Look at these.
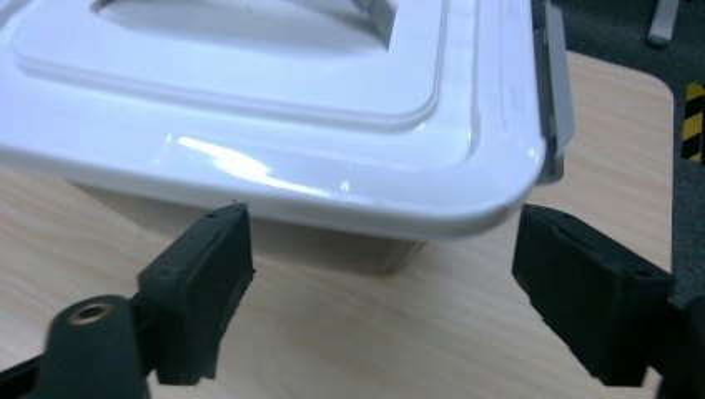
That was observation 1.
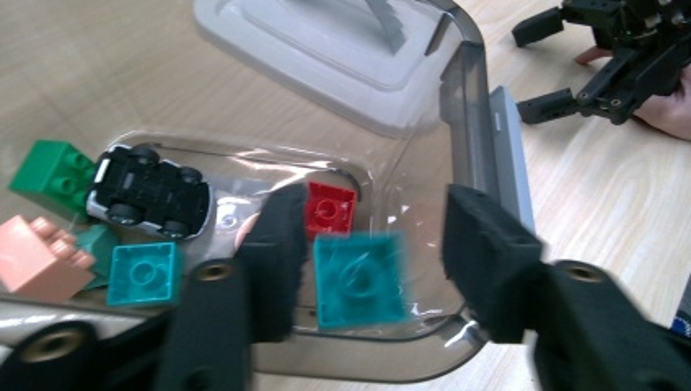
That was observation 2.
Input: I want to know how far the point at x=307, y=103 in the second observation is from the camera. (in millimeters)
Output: 289 mm
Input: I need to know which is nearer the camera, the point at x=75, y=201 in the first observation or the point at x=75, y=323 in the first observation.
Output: The point at x=75, y=323 in the first observation
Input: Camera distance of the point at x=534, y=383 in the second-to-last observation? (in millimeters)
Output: 206 mm
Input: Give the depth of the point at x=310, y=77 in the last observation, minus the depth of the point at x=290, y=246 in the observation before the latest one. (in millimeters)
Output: 69 mm
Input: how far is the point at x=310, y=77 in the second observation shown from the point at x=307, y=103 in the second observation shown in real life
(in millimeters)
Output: 22 mm
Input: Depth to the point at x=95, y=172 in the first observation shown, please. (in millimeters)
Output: 128 mm
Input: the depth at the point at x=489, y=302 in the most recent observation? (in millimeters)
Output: 77 mm
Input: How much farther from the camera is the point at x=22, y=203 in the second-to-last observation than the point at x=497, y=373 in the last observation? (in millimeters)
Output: 37 mm
